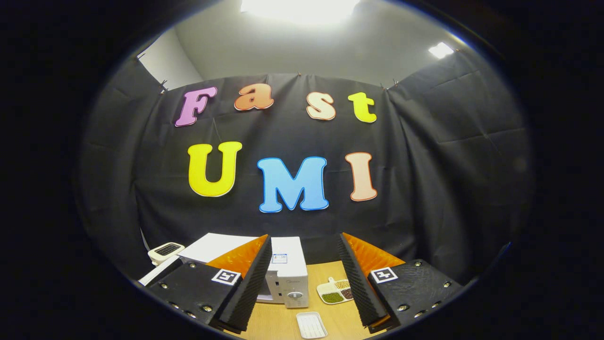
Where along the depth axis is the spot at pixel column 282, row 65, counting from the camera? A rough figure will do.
153 centimetres
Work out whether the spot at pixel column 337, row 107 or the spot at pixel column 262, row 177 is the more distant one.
the spot at pixel column 337, row 107
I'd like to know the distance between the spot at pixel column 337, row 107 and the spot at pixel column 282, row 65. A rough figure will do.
142 centimetres
